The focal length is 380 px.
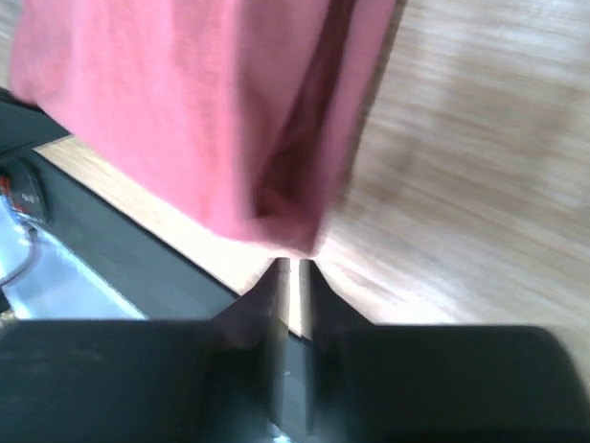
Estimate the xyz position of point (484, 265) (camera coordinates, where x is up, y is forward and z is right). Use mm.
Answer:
(-15, 130, 66)

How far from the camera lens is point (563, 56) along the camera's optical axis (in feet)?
0.303

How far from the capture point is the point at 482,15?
0.099m

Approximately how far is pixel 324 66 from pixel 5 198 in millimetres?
451

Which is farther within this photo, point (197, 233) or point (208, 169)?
point (197, 233)

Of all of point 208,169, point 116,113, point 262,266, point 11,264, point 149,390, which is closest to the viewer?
point 149,390

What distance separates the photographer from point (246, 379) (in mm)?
51

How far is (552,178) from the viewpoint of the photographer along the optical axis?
0.346 feet

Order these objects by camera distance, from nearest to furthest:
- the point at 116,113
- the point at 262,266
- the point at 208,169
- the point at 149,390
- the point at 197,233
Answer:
1. the point at 149,390
2. the point at 208,169
3. the point at 116,113
4. the point at 262,266
5. the point at 197,233

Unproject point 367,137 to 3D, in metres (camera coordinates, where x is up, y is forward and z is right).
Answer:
(0.030, 0.136, 0.026)

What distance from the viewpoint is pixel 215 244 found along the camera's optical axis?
0.757 ft

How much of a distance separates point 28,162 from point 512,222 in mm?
414

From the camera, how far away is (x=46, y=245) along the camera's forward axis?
1.497ft

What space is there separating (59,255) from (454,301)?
0.444m

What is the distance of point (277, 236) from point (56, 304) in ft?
1.831

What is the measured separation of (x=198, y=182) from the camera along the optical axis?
164 mm

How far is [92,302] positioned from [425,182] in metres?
0.431

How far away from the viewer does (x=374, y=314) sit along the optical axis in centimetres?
17.3

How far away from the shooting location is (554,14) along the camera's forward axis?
0.296ft

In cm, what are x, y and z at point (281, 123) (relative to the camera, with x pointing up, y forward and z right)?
(3.4, 13.2, -0.5)

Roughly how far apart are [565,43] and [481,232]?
59 mm

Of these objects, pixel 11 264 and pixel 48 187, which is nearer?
pixel 48 187

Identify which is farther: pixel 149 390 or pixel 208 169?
pixel 208 169
